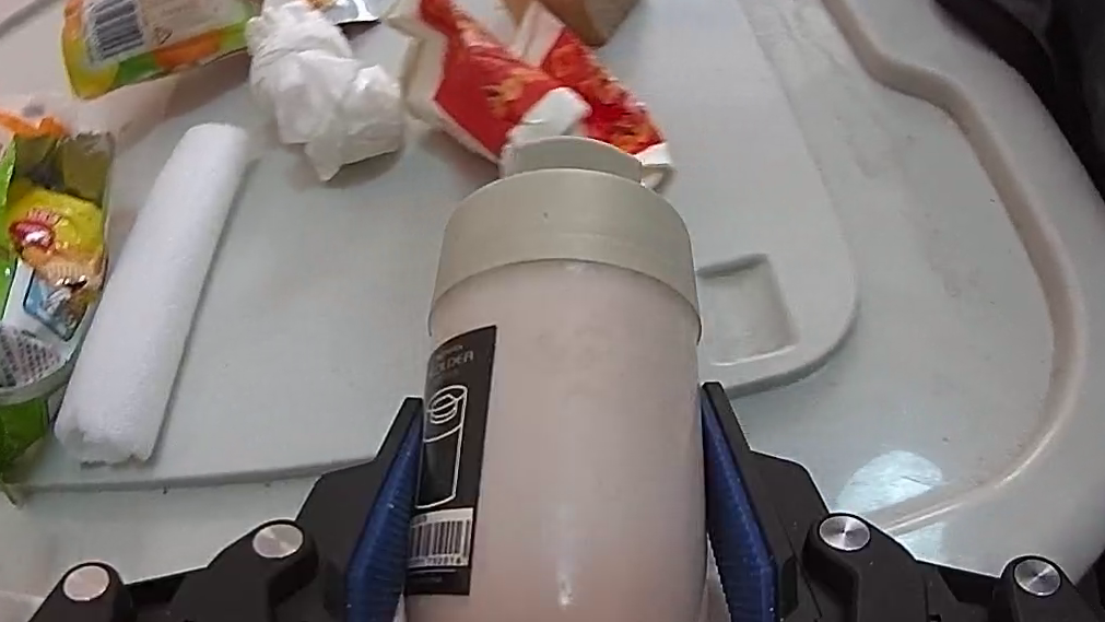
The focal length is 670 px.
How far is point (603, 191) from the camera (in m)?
0.109
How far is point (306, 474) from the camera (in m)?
0.146
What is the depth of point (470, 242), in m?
0.110
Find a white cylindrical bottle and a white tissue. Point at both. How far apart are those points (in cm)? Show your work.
White cylindrical bottle: at (560, 482), depth ≈ 8.5 cm
White tissue: at (129, 359), depth ≈ 15.4 cm
Difference across the image ≈ 11.8 cm
Depth difference = 15.4 - 8.5 = 6.9 cm
Distance = √(difference across the image² + depth difference²) = √(11.8² + 6.9²) = 13.7 cm
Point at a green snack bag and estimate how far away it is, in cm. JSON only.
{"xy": [20, 274], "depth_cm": 15.3}
